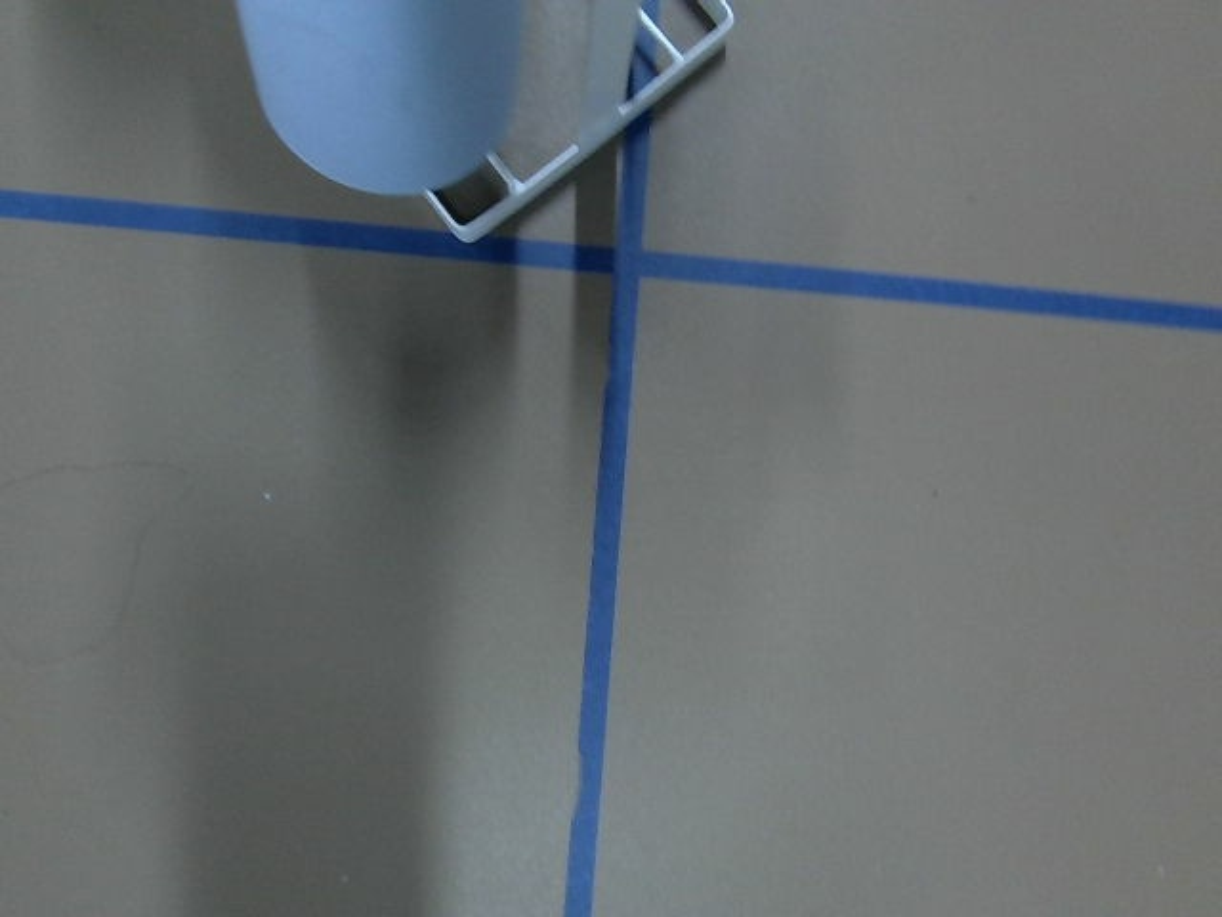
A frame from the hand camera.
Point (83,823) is 0.0 cm above the tabletop.
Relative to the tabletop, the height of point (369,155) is 8.3 cm.
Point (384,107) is 10.6 cm above the tabletop.
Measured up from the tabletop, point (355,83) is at 11.5 cm.
